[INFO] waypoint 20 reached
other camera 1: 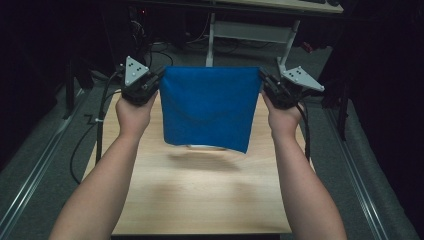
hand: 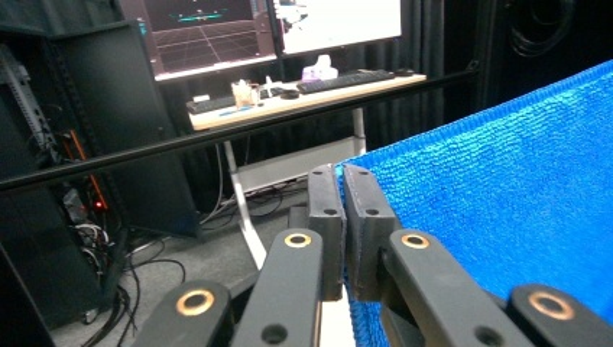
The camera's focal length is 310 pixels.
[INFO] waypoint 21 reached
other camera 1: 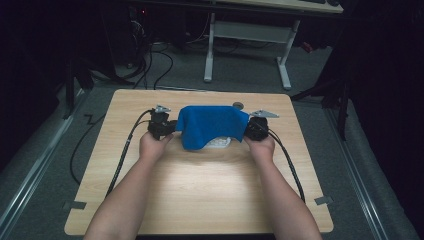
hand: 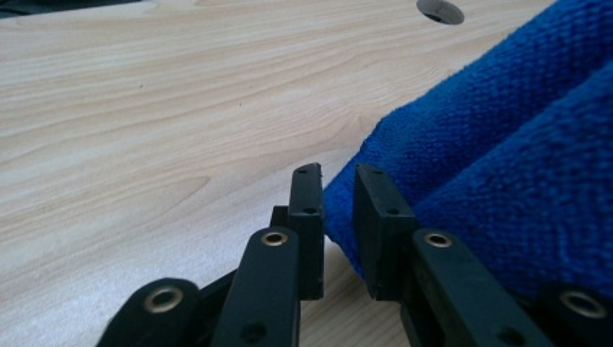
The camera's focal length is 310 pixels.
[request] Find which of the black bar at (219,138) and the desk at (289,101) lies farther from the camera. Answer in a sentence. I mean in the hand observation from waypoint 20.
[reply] Of the pair the black bar at (219,138) and the desk at (289,101), the one farther out is the desk.
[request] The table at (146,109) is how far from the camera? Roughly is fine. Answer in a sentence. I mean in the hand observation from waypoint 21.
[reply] The table at (146,109) is at a depth of 0.2 metres.
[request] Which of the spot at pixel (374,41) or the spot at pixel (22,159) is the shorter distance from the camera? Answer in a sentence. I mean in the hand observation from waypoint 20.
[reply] Of the spot at pixel (374,41) and the spot at pixel (22,159), the one in front from the camera's view is the spot at pixel (22,159).
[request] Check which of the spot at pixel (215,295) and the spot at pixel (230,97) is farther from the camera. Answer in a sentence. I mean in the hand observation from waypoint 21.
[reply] Of the spot at pixel (215,295) and the spot at pixel (230,97), the one with the larger depth is the spot at pixel (230,97).
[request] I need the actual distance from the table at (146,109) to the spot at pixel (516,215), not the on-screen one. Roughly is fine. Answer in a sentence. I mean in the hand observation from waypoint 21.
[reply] Between the table at (146,109) and the spot at pixel (516,215), the distance is 0.2 metres.
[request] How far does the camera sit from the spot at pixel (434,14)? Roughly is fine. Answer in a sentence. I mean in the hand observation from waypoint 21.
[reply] The distance between the camera and the spot at pixel (434,14) comes out to 0.3 metres.
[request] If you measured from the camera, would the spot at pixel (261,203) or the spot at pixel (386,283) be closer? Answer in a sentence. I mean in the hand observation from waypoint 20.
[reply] From the camera's viewpoint, the closer of the spot at pixel (261,203) and the spot at pixel (386,283) is the spot at pixel (386,283).
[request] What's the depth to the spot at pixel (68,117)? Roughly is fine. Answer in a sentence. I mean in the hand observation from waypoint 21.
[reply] Looking through the camera, the spot at pixel (68,117) is about 0.2 metres away.
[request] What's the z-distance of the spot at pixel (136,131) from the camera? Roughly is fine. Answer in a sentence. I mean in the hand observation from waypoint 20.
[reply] The spot at pixel (136,131) lies at roughly 1.4 metres from the camera.
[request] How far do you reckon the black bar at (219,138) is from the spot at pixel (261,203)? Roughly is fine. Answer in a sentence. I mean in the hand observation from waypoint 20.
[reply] The black bar at (219,138) and the spot at pixel (261,203) sit about 1.1 metres from each other.
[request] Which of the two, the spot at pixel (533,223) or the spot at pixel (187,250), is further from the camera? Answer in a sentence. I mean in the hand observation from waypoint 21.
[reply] Given the spot at pixel (533,223) and the spot at pixel (187,250), the farther one from the lens is the spot at pixel (187,250).
